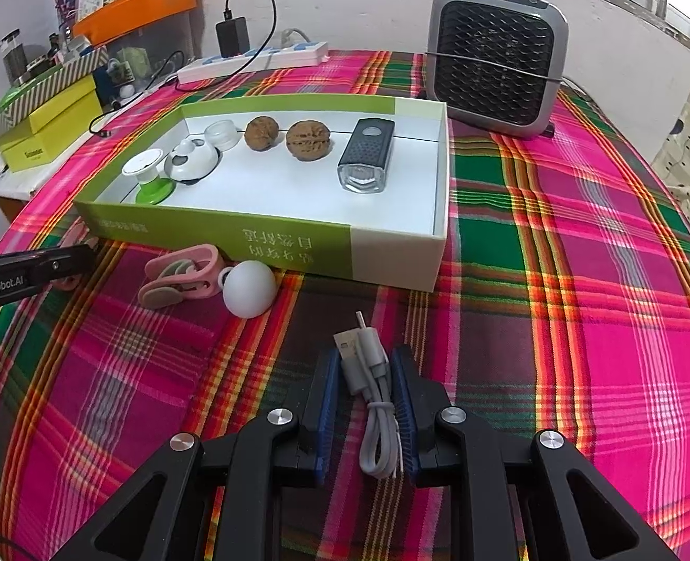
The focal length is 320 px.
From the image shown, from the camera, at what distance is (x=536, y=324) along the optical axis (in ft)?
0.43

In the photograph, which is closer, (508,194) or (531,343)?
(531,343)

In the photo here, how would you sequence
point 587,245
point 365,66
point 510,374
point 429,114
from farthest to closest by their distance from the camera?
point 365,66 > point 429,114 > point 587,245 > point 510,374

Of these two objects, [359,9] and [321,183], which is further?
[359,9]

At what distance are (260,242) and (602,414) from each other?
175mm

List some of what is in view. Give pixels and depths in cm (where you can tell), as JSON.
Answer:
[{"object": "fan heater", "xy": [495, 62], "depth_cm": 19.1}, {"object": "white ball", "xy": [250, 295], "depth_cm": 13.0}, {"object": "pink clip", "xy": [183, 275], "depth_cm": 14.1}, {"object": "coiled grey USB cable", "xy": [372, 393]}]

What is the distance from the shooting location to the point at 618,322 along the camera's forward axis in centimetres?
12.5

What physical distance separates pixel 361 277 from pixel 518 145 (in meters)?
0.20

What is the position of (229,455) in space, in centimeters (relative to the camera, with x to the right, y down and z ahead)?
(-2.9, 4.4, 6.9)

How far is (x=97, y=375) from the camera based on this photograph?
0.13 m

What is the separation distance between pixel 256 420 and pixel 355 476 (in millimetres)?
50

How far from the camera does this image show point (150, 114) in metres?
0.34

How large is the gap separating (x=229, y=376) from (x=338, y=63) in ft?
1.47

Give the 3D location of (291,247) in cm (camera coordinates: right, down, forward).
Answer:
(-2.4, -1.5, 14.1)

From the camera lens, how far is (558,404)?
107 millimetres

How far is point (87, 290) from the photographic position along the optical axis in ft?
0.53

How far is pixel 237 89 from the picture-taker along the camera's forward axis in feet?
1.16

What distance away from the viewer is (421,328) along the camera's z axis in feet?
0.45
